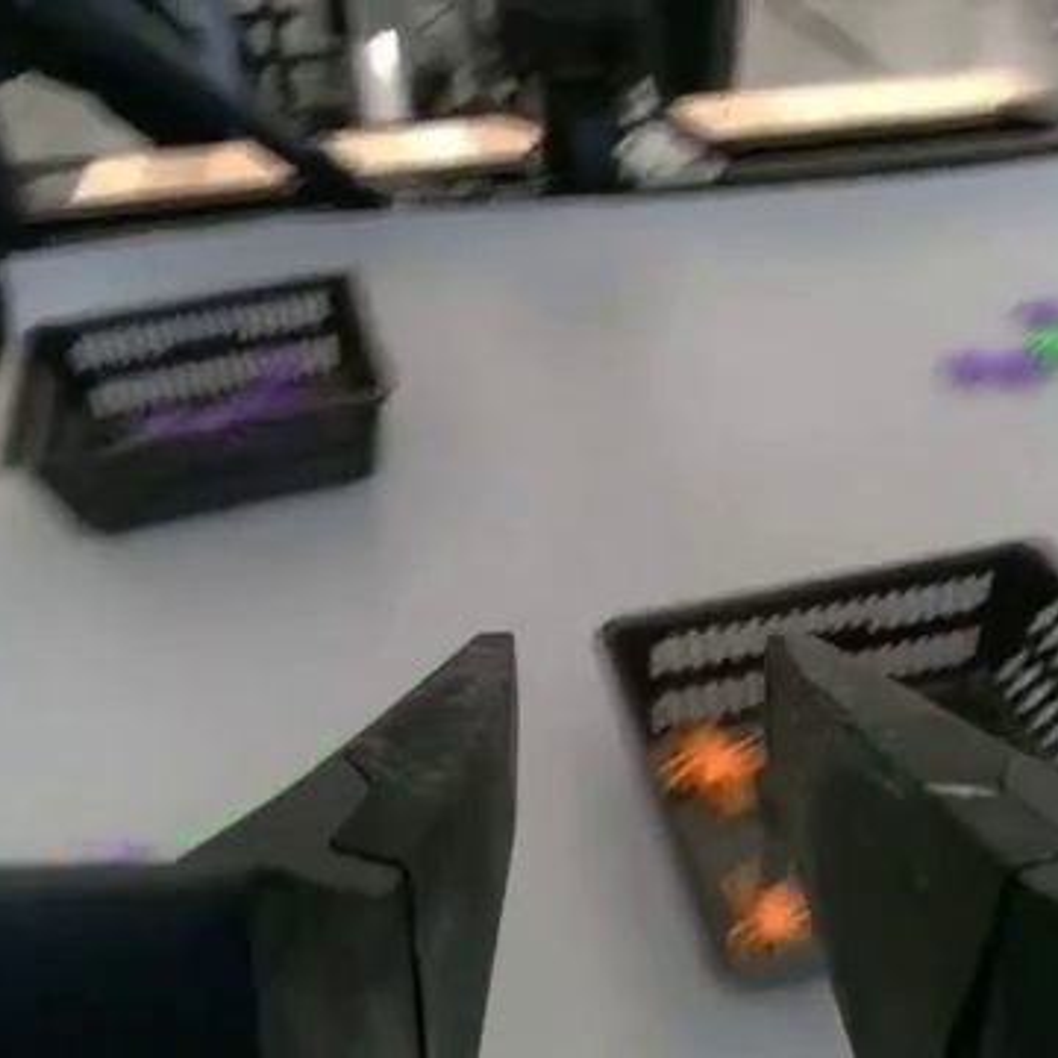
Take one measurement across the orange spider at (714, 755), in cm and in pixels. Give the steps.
Real size ≈ 2.4 cm
Opposite edges: (703, 801), (721, 729)
Apparent size = √((721 - 703)² + (801 - 729)²) = 74 px
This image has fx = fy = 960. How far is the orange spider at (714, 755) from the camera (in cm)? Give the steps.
Distance from the camera = focal length · real size / apparent size = 960 · 2.4 / 74 = 31.1 cm
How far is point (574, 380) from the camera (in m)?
0.481
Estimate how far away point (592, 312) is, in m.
0.527
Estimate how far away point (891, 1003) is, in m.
0.077
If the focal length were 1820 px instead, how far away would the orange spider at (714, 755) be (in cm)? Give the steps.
Distance from the camera = focal length · real size / apparent size = 1820 · 2.4 / 74 = 59.0 cm
